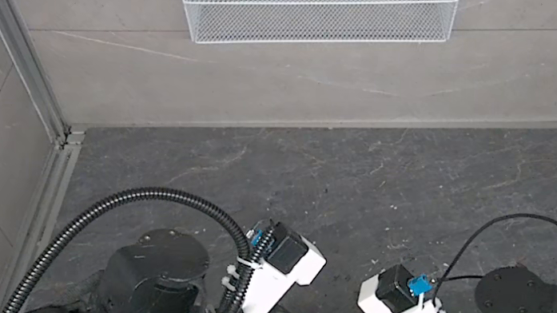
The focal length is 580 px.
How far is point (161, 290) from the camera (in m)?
0.42
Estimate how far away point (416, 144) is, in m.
1.20
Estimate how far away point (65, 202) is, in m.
1.11
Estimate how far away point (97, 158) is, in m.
1.18
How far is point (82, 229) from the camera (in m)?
0.42
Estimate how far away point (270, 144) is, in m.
1.21
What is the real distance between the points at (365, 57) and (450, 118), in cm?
25.1
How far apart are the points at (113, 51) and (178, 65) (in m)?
0.12
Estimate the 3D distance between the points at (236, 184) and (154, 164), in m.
0.18
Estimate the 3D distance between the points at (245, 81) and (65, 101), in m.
0.39
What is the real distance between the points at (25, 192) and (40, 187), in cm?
4.4
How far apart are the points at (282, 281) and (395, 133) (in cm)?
78.7
